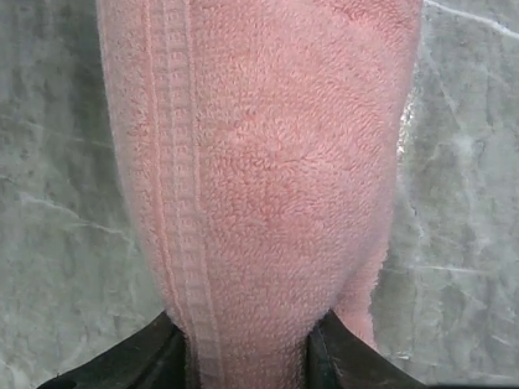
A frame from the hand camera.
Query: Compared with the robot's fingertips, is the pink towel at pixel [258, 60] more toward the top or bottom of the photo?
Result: top
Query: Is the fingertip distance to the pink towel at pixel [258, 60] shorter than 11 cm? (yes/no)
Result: yes
